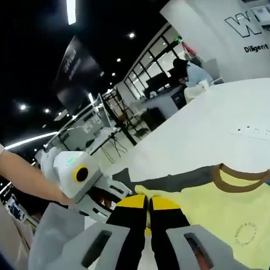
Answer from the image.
Is the seated person at (189, 72) more distant from the camera than 80 cm? (yes/no)

yes

What is the distance between the camera and the surface at (178, 189) (cm)?

24 cm

How far would I have to move to get from the seated person at (189, 72) to the shirt at (234, 207) in a straight line (cm)?

195 cm

What's the distance from my viewpoint to the surface at (57, 207) (cm)?

33 cm

Which of the surface at (78, 184) and the surface at (114, 191) is at the front, depth-wise?

the surface at (78, 184)

how far is the surface at (64, 224) from the surface at (178, 189) in real life
Give it in cm.

40 cm

Depth estimate for the surface at (238, 122), please. Give it in cm.

28 cm

I want to know how far the surface at (78, 184) is from the surface at (57, 207). Give it in cm.

36 cm

